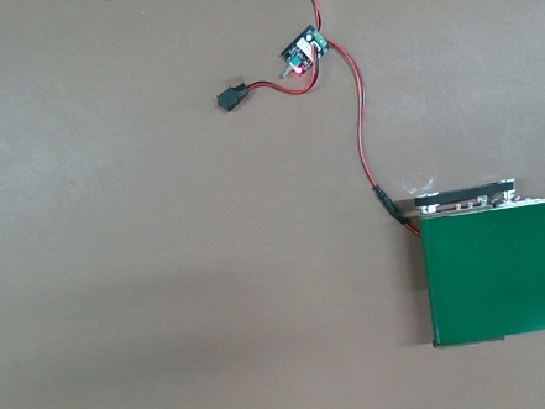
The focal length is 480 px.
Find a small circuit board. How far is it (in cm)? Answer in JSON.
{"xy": [310, 45], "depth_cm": 55.9}
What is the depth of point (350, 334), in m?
0.626
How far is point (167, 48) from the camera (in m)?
0.569
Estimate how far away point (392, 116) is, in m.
0.582
